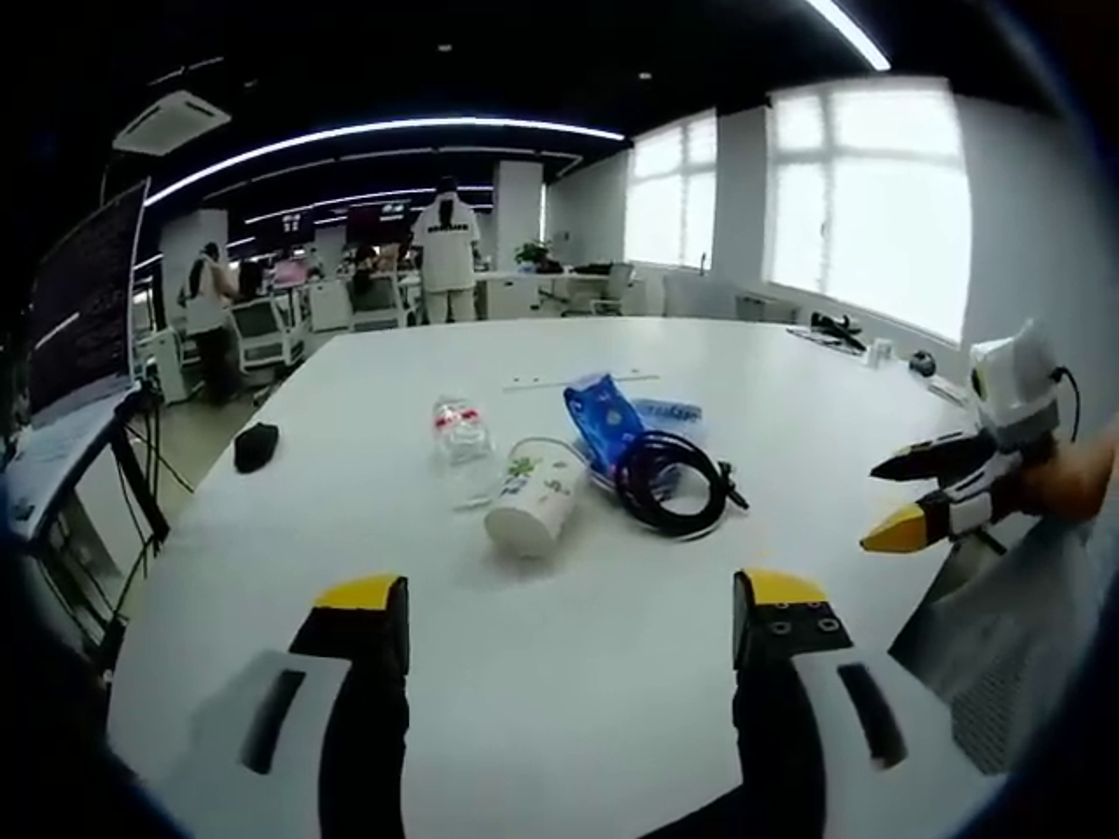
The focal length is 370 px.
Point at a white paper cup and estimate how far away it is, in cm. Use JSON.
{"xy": [534, 499], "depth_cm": 25.3}
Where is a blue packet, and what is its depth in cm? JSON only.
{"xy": [609, 420], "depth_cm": 38.7}
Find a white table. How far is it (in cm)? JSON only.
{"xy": [577, 700], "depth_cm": 16.3}
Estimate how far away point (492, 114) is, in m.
3.171
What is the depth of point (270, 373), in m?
2.048
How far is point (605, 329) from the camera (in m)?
1.051
